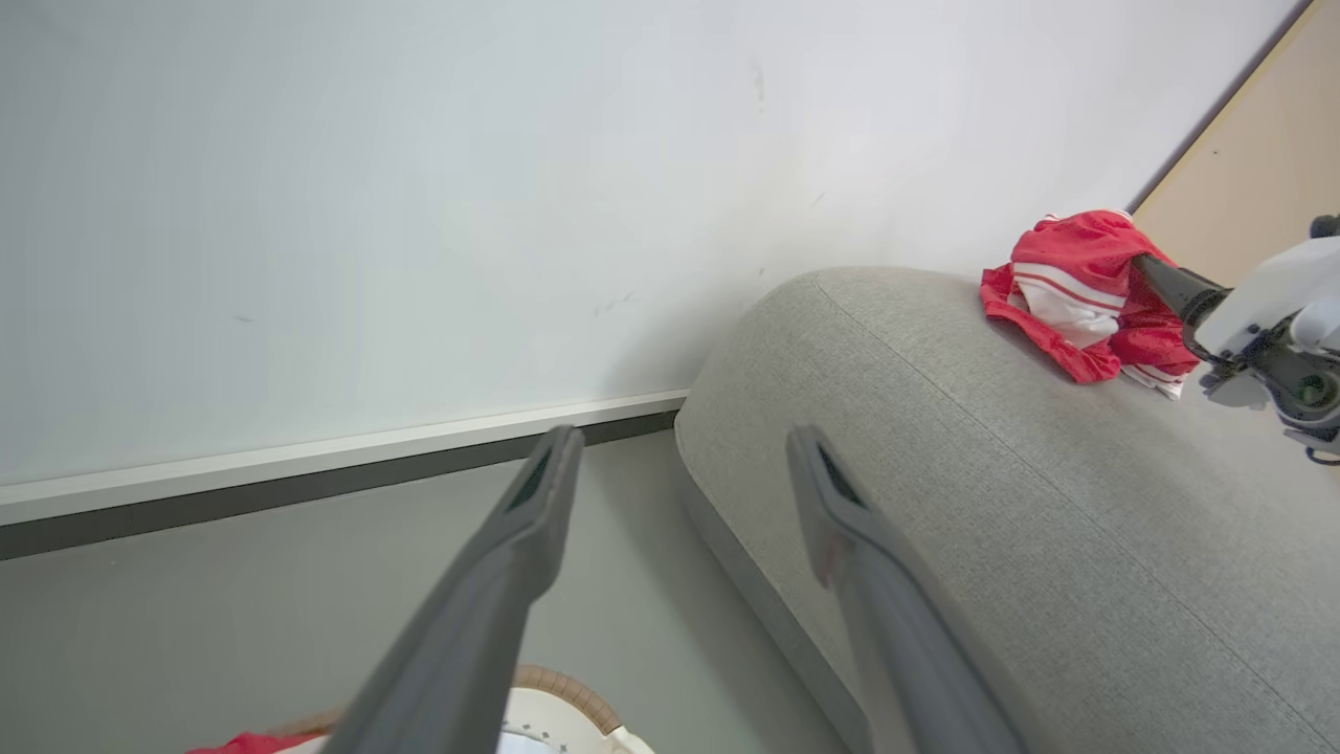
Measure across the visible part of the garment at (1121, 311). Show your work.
True span: about 17.2 cm
Endpoints: (1020, 238), (1195, 365)
Apparent span = sqrt((1195 - 1020)^2 + (365 - 238)^2) = 216 px
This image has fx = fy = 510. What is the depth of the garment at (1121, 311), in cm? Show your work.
Depth = focal length * true span / apparent span = 510 * 17.2 / 216 = 40.6 cm
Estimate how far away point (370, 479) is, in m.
0.490
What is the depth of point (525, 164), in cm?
37.6
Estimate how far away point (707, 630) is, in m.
0.525
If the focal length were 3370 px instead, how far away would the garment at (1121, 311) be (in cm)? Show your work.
Depth = focal length * true span / apparent span = 3370 * 17.2 / 216 = 268.4 cm
